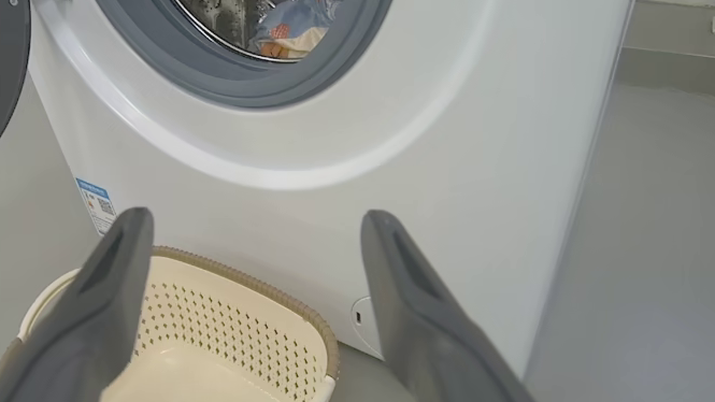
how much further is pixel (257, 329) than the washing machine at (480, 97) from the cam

Approx. 19.1 cm

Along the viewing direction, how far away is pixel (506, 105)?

Approx. 36.4 cm

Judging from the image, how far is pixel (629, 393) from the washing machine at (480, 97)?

Approx. 40.9 cm

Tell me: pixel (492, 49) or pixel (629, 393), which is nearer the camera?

Pixel (492, 49)

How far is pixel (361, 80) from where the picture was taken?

Approx. 42.2 cm

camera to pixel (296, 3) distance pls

Approx. 56.0 cm

